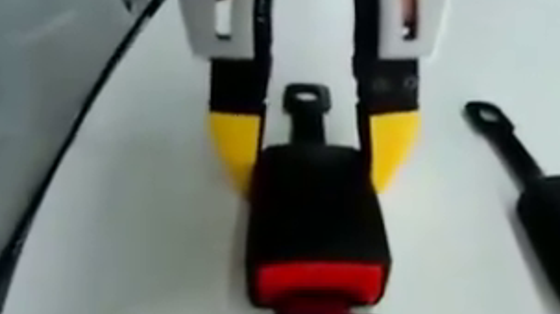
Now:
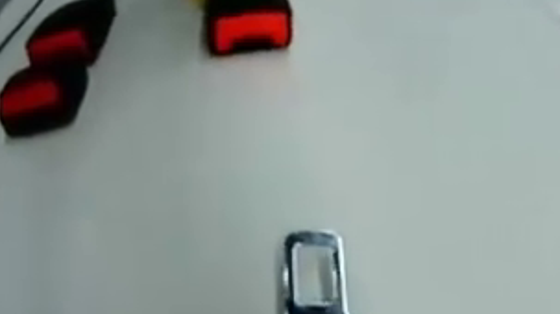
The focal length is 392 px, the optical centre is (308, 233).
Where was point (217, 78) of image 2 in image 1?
out of view
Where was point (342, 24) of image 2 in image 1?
out of view
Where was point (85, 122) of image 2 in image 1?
out of view
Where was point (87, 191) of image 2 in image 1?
out of view
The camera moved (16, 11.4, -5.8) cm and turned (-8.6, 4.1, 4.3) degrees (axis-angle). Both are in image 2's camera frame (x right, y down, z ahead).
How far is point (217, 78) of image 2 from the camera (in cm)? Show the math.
Same point in image 1: out of view, so can't triangulate
Depth by eye ≈ 21.1 cm
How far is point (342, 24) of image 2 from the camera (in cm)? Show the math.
Same point in image 1: out of view, so can't triangulate
Depth by eye ≈ 24.3 cm
